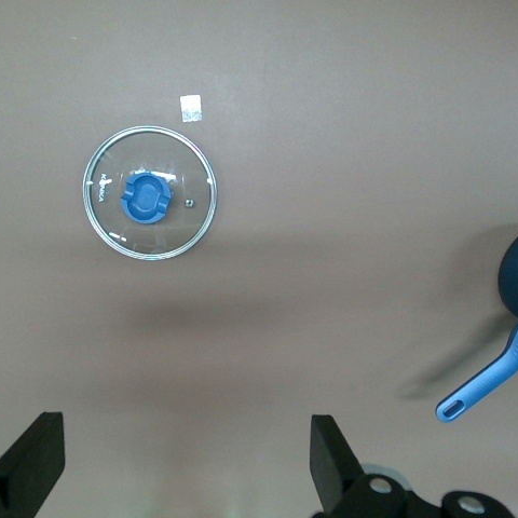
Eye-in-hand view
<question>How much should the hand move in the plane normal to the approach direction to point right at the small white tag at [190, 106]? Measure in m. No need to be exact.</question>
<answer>left: 0.02 m; up: 0.23 m</answer>
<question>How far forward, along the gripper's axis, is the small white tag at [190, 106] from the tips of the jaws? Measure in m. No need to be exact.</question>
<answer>0.38 m</answer>
